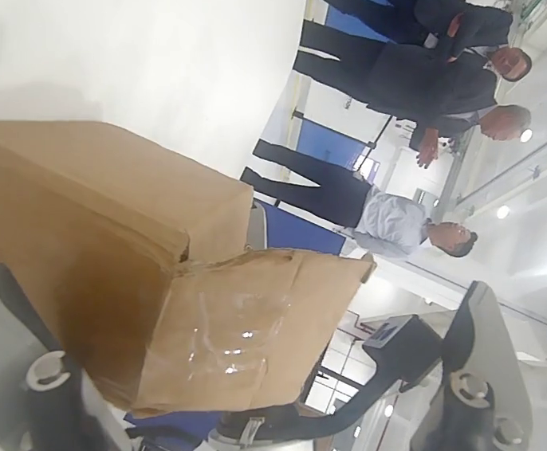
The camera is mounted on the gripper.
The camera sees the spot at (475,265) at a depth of 5393 millimeters.
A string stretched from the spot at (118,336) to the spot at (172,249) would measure 34 millimeters.
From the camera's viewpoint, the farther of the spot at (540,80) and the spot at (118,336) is the spot at (540,80).
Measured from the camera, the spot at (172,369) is 119 millimeters away.
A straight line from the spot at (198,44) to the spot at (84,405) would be 244 millimeters long.
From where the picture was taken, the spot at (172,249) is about 104 millimeters away.
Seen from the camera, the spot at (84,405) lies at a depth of 74 millimeters.
